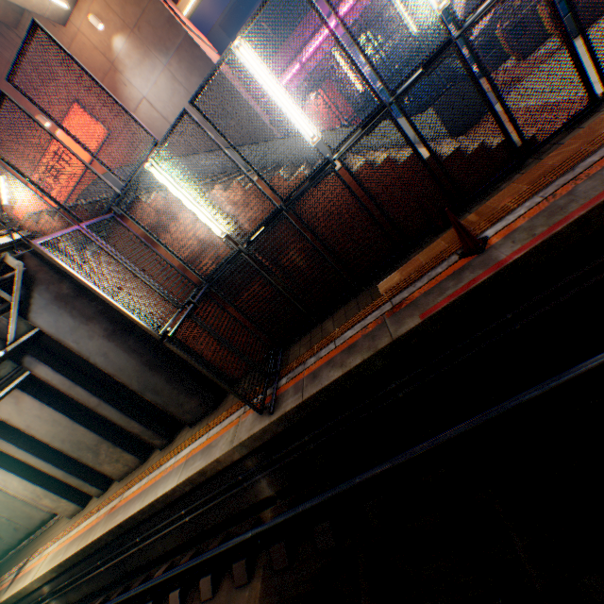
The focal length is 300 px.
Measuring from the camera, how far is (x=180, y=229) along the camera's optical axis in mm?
6633

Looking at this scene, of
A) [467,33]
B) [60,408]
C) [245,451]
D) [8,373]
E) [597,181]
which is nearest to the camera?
[597,181]

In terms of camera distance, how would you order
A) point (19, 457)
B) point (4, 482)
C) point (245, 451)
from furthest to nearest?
point (4, 482), point (19, 457), point (245, 451)

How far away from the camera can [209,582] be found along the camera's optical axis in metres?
5.68

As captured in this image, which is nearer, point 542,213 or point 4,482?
point 542,213

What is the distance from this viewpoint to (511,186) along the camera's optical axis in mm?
5410

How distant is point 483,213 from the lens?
5441mm

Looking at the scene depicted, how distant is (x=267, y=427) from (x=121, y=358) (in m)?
4.38

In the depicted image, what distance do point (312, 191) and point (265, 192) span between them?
0.93m

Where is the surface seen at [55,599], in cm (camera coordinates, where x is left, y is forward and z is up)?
(800, 979, -965)

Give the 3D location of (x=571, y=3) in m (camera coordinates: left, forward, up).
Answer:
(-4.03, 4.52, 4.47)

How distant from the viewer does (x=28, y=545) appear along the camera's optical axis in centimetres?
1326

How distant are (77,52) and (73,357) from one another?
40.5 feet

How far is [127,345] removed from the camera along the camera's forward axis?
24.5 feet

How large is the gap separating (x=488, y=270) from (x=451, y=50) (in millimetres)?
3610

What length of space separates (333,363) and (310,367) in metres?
0.68

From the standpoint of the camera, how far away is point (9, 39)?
11891mm

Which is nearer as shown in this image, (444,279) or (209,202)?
(444,279)

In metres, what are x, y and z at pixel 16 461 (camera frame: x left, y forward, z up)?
(9.77, 10.34, -5.47)

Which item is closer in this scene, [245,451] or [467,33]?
[467,33]

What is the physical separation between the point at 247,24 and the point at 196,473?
8558 mm

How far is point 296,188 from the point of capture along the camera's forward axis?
19.4 feet

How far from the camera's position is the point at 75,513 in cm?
1119
